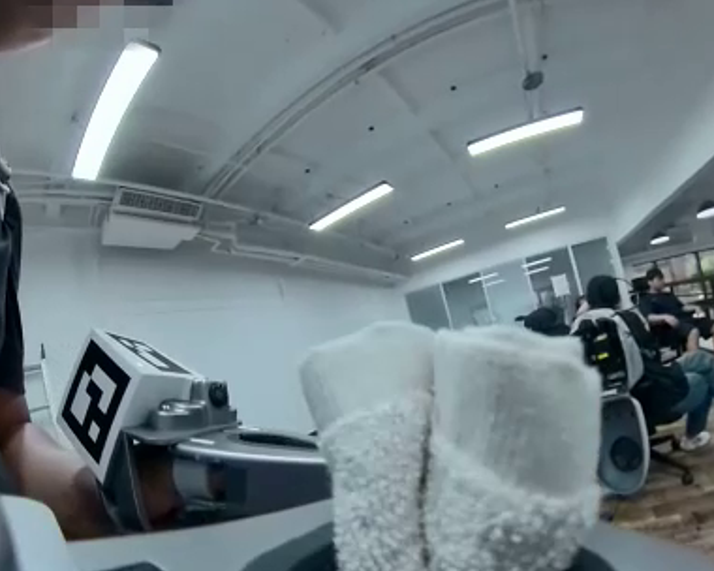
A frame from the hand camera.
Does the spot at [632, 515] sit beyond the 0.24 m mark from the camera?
Yes
